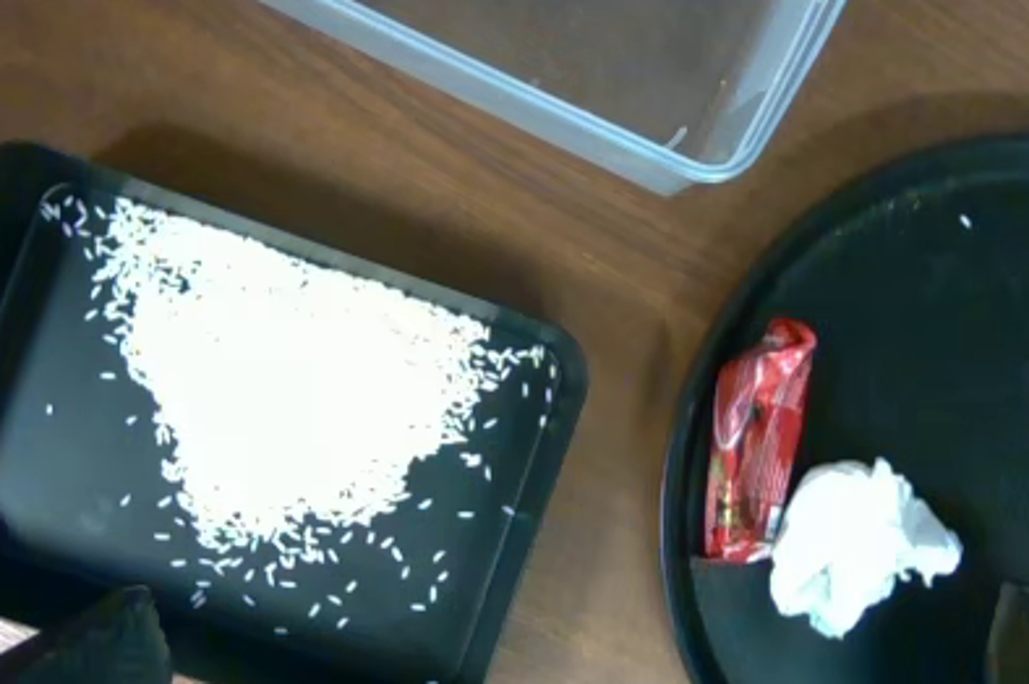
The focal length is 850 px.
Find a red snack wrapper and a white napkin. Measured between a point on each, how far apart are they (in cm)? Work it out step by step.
Red snack wrapper: pixel (753, 429), depth ≈ 38.3 cm
White napkin: pixel (863, 536), depth ≈ 37.2 cm
Difference across the image ≈ 6.5 cm
Depth difference = 38.3 - 37.2 = 1.1 cm
Distance = √(difference across the image² + depth difference²) = √(6.5² + 1.1²) = 6.6 cm
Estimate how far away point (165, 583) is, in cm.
37.7
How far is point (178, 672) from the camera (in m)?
0.35
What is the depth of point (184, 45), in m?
0.39
